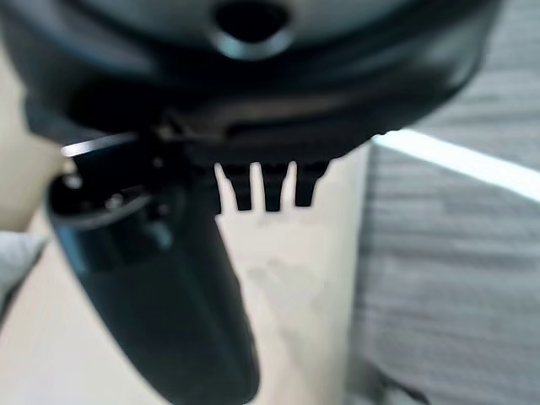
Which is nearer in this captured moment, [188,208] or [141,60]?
[141,60]

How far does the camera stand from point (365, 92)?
0.163 ft

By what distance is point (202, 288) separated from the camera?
71mm

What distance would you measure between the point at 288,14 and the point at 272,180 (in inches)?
3.78

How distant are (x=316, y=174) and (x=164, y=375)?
0.10 m

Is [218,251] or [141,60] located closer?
[141,60]

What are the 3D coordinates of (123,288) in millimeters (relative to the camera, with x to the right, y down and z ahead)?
(-35, 18, 62)

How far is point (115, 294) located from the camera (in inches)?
2.44

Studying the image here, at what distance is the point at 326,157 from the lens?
0.07 meters

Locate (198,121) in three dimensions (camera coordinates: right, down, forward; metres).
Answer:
(-0.015, -0.019, 0.055)

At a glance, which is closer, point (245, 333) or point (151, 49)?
point (151, 49)

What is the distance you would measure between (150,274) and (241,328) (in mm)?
40

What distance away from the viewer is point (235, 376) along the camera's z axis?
0.09 metres

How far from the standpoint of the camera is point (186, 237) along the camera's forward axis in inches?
2.52

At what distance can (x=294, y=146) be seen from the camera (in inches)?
2.52

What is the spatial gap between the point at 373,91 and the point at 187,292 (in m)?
0.06

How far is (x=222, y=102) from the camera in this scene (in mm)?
51

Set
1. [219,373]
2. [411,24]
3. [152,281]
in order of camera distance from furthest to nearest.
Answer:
1. [219,373]
2. [152,281]
3. [411,24]

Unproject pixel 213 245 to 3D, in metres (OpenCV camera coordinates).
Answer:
(-0.016, 0.010, 0.074)

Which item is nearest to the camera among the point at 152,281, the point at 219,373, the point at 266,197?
the point at 152,281

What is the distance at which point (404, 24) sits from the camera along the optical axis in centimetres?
4.3

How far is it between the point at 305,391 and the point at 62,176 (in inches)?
9.41

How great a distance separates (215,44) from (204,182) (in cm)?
3.6
